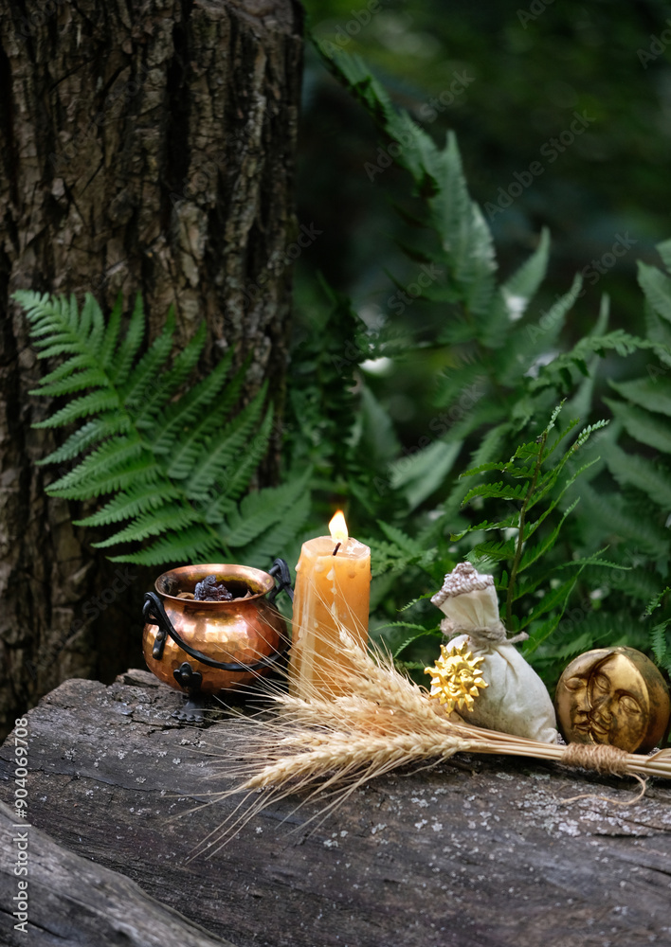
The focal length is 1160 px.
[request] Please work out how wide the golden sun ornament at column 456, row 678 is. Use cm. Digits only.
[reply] 4.2
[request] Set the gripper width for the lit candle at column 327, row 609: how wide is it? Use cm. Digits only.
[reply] 5.3
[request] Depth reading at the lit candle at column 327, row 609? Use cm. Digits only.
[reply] 83.9
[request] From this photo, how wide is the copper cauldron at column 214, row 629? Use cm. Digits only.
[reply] 9.5
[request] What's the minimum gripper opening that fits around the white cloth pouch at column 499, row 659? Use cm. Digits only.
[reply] 6.7
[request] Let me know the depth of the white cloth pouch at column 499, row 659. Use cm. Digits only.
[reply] 79.6
